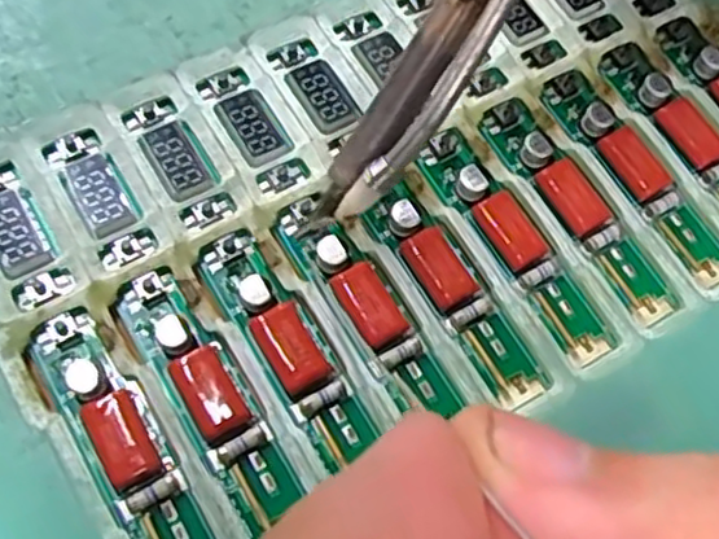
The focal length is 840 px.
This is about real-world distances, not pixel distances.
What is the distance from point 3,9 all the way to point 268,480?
11.3cm

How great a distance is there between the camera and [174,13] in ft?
0.60

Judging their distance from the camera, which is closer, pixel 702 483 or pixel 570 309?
pixel 702 483

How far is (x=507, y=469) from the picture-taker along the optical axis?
7.5 cm

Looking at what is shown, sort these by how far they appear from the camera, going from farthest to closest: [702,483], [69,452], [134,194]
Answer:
[134,194]
[69,452]
[702,483]

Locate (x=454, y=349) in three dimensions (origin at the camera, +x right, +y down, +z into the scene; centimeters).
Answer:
(1.8, 1.5, 15.7)

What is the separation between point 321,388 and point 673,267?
7.6 cm

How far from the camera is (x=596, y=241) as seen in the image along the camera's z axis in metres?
0.17

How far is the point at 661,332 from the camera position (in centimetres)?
16.2

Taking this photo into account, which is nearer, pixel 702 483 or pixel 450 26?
pixel 702 483

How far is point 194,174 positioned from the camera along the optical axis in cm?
16.8

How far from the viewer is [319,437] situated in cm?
15.2

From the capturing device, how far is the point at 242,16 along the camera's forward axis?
0.18 m

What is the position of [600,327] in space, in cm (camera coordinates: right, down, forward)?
(4.8, 1.2, 16.5)

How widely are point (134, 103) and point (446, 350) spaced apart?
0.271 feet

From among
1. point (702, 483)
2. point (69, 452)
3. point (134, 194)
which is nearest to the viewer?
point (702, 483)

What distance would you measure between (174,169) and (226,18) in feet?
0.13

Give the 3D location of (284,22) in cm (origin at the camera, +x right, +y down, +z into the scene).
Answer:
(-1.6, -5.4, 18.4)

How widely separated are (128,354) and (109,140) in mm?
46

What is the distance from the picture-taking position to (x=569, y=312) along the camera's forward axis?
166 mm

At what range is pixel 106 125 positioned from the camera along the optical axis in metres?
0.17

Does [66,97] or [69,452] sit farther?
[66,97]

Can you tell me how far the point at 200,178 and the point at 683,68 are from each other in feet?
0.38
